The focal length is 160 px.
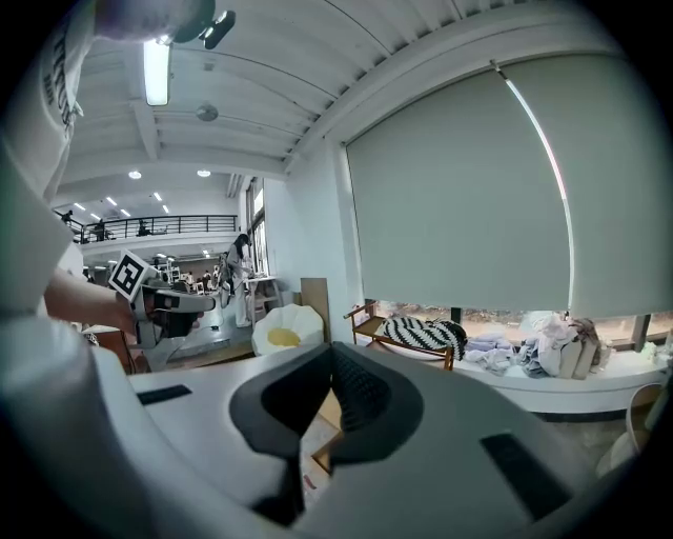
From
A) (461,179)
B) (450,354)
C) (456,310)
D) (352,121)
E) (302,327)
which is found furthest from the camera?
(302,327)

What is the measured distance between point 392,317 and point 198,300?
3.690ft

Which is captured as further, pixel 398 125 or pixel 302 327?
pixel 302 327

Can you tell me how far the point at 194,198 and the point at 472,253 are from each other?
7897 millimetres

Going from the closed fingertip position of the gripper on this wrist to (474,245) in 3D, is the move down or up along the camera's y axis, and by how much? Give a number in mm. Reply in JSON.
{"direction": "up", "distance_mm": 195}

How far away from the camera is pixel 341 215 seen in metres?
1.579

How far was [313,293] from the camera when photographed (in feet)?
6.779

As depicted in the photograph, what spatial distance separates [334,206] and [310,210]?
1.566 feet

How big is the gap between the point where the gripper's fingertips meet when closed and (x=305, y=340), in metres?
1.843

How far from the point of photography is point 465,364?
2.668 ft

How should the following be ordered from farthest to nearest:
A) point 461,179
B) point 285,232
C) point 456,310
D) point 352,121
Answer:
point 285,232
point 352,121
point 456,310
point 461,179

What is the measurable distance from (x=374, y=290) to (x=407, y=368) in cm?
157.5

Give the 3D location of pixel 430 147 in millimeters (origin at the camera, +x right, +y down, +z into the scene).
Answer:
(768, -942, 972)

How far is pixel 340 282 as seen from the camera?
1669 millimetres

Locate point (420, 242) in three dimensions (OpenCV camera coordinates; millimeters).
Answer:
(693, -193, 1178)

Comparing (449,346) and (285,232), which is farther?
(285,232)

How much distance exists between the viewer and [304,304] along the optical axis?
2279 mm

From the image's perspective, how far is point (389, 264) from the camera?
1.420 m

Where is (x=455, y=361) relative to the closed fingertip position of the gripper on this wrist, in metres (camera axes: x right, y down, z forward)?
(0.850, 0.602, 0.736)

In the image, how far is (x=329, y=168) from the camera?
1613 millimetres

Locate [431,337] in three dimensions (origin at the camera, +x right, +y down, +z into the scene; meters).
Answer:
(0.515, 0.371, 0.719)

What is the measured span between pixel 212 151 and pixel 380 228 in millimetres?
2449

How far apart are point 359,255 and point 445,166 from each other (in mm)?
1135

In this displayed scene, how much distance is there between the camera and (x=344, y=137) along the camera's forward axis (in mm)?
1564

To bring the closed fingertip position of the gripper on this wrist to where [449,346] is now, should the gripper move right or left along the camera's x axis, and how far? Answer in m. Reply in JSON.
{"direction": "right", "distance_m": 0.610}

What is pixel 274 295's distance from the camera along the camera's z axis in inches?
95.45
